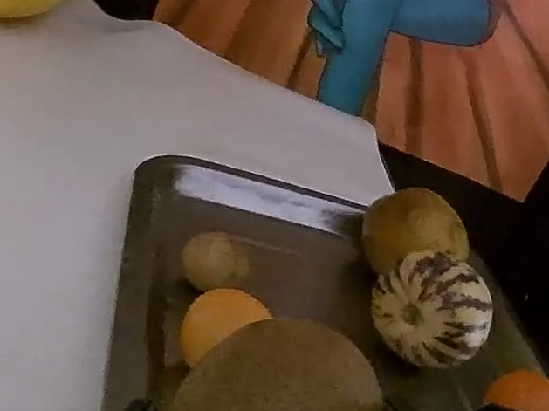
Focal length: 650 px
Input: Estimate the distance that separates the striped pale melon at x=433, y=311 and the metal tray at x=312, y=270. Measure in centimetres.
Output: 7.9
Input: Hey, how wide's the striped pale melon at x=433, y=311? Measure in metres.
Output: 0.048
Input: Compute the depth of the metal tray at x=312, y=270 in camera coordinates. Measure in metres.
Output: 0.318
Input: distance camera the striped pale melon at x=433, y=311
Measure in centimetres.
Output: 25.5
